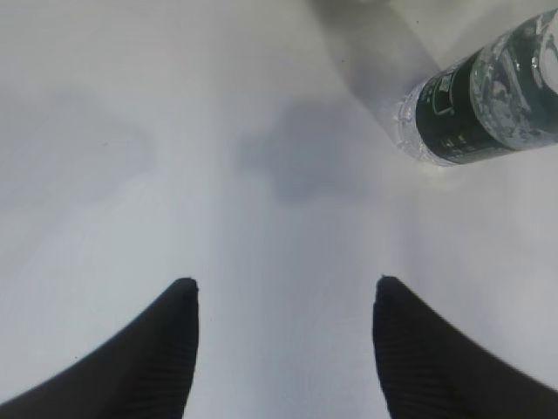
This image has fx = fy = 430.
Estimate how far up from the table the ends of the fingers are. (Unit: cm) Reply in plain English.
I'd estimate 13.6 cm.
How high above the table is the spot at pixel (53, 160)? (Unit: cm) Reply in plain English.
It's 0.0 cm up.
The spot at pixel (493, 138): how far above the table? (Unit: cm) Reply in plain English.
It's 7.7 cm up.
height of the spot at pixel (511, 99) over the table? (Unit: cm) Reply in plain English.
Its height is 9.7 cm.
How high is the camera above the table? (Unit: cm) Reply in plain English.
The camera is at 25.5 cm.
